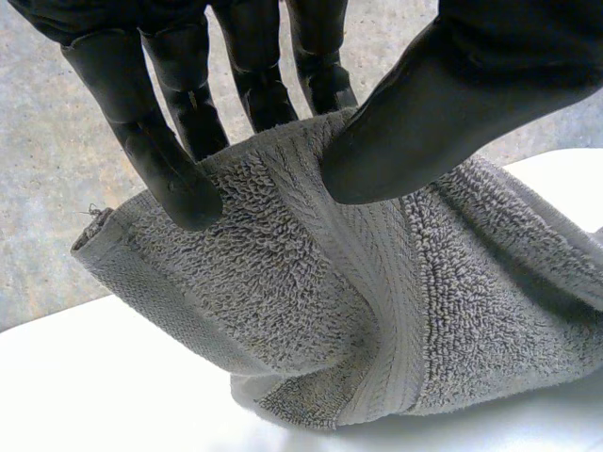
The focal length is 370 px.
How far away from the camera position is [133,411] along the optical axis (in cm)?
32.5

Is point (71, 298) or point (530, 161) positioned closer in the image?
point (71, 298)

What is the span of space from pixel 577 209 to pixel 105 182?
70.3cm

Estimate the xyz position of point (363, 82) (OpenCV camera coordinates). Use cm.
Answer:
(11.3, -27.4, 68.8)

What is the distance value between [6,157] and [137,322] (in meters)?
0.311

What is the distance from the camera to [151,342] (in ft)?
1.423

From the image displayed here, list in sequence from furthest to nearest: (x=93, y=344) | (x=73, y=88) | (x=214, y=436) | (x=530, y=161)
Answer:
(x=530, y=161)
(x=73, y=88)
(x=93, y=344)
(x=214, y=436)

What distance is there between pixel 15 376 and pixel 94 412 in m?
0.179

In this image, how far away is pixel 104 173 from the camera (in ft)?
1.890

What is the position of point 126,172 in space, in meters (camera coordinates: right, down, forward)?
(-0.280, -0.090, 0.586)

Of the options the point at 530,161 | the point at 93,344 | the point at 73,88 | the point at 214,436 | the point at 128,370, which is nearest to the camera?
the point at 214,436

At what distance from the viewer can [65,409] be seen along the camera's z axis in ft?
1.147

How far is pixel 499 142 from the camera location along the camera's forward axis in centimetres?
82.2

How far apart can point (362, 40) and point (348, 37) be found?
28 millimetres

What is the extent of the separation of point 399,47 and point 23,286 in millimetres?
767

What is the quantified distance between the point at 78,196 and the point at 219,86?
0.924 ft

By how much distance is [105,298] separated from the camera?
1.988ft

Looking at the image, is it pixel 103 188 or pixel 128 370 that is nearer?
pixel 128 370

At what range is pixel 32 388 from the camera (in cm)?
40.1

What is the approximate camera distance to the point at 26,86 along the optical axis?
519 mm

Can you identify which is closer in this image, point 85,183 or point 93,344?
point 93,344

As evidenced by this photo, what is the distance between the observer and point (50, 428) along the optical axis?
32.7cm

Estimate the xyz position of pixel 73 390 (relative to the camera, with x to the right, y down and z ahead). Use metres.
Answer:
(-0.237, 0.166, 0.378)
